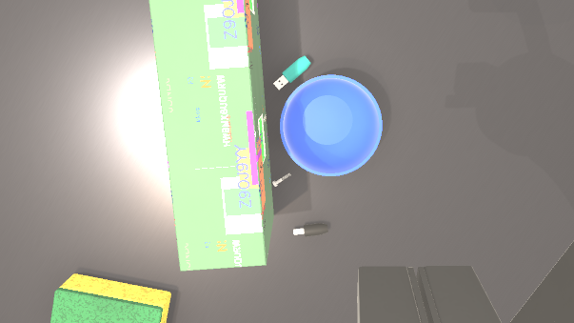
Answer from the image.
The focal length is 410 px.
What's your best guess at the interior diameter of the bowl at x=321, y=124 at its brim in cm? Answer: 8 centimeters
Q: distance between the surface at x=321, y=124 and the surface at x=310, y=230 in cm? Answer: 10 centimeters
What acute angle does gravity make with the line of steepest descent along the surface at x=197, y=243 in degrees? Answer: 90 degrees
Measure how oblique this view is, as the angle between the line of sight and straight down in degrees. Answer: 13 degrees
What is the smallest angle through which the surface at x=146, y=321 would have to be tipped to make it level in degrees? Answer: 0 degrees
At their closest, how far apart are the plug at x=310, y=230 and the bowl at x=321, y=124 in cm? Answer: 6 centimeters
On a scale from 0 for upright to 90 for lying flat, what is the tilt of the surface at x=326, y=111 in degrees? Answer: 90 degrees
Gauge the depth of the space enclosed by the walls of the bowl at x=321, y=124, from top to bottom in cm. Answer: 4 centimeters
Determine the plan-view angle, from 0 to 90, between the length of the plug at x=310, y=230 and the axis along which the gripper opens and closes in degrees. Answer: 5 degrees
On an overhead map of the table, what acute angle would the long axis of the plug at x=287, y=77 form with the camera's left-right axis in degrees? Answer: 41 degrees
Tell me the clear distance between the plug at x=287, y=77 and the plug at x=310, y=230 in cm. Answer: 13 centimeters
